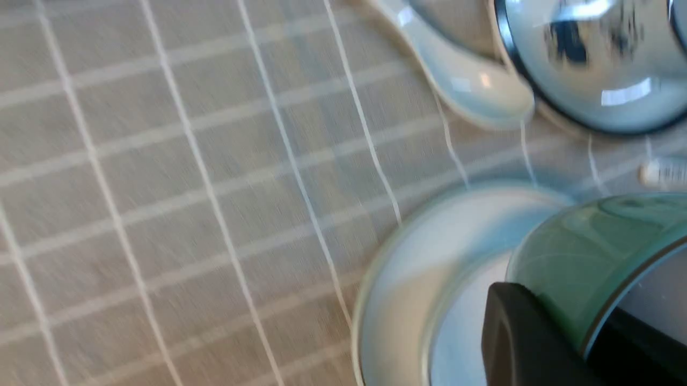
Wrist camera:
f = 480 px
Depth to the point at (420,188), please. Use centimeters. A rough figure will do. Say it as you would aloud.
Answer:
Twenty-nine centimetres
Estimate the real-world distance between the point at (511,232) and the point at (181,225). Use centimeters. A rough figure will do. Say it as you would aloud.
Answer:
Nineteen centimetres
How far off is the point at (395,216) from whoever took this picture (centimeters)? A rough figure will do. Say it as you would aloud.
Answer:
Twenty-eight centimetres
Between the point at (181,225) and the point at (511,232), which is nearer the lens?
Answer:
The point at (181,225)
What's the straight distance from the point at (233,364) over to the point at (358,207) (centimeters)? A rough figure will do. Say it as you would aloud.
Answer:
Eleven centimetres
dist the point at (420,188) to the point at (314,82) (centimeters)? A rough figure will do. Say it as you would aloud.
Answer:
Nine centimetres
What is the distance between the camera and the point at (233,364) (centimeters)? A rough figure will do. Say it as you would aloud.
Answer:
Twenty-six centimetres
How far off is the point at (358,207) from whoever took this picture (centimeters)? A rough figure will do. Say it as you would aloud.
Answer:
Twenty-eight centimetres
